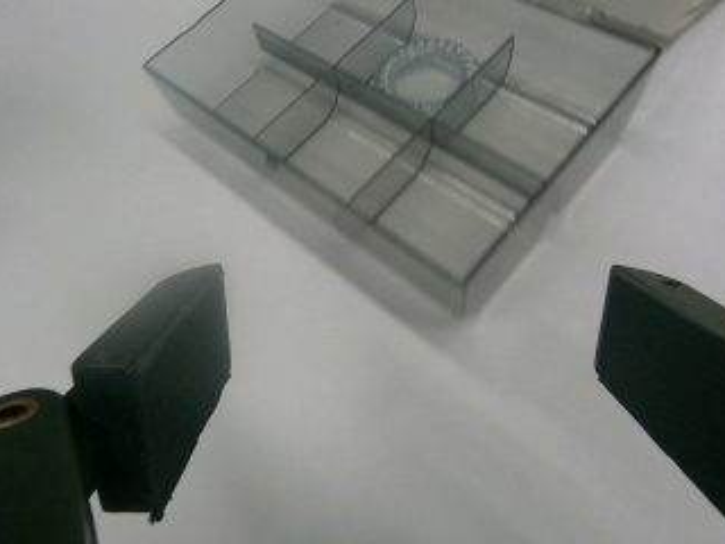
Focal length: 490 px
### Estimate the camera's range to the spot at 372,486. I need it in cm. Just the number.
17

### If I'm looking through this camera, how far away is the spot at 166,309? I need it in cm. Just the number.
8

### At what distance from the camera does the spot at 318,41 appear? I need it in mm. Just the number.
274

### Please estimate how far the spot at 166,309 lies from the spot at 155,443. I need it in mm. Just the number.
22

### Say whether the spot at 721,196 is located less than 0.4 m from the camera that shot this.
yes

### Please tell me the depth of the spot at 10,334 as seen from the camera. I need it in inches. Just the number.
9

